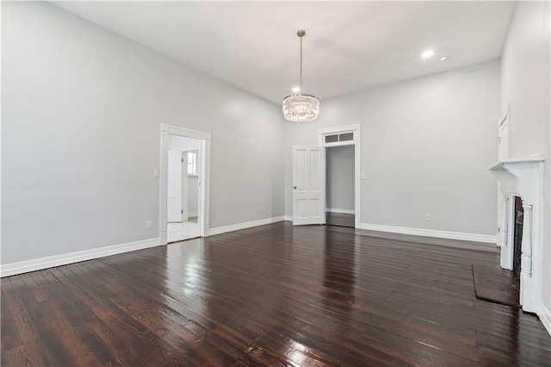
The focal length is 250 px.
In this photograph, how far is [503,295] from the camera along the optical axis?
2.35 meters

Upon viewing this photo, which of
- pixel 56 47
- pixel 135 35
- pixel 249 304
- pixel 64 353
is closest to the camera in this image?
pixel 64 353

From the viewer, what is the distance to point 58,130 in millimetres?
3195

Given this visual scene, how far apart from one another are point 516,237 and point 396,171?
264 cm

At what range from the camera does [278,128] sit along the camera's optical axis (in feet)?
23.0

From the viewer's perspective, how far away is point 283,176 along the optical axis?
7.18 meters

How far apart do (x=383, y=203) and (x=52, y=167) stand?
5.88 metres

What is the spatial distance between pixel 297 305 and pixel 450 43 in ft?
14.9

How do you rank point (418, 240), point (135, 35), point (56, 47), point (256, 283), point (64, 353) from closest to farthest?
point (64, 353), point (256, 283), point (56, 47), point (135, 35), point (418, 240)

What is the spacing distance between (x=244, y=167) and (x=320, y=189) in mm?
2115

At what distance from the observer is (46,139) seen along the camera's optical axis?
3105mm

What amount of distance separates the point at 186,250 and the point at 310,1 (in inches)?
156

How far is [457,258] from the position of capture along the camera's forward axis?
11.6ft

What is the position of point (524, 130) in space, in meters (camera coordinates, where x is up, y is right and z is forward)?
(0.57, 2.70, 2.66)

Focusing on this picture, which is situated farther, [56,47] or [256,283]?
[56,47]

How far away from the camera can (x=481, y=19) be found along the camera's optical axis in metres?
3.33

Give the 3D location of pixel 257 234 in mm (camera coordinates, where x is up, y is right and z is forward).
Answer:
(-1085, -374, 5195)

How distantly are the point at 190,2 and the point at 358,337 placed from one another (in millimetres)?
3950

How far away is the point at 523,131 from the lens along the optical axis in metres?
2.73

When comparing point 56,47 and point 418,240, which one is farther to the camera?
point 418,240

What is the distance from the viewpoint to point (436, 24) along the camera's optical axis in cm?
344

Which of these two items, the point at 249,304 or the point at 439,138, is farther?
the point at 439,138

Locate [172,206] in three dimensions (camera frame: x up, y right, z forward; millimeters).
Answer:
(-636, -2870, 6840)
